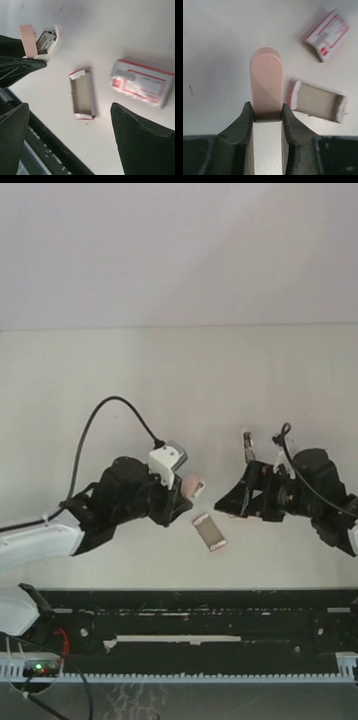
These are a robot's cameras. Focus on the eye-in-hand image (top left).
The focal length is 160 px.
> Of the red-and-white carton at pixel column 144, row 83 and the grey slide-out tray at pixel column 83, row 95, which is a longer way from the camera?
the grey slide-out tray
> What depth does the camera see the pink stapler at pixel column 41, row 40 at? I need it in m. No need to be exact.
roughly 0.20 m
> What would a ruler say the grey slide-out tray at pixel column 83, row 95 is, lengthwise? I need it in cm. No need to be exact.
roughly 8 cm
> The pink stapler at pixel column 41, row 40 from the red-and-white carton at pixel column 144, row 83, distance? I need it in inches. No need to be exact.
roughly 5 in
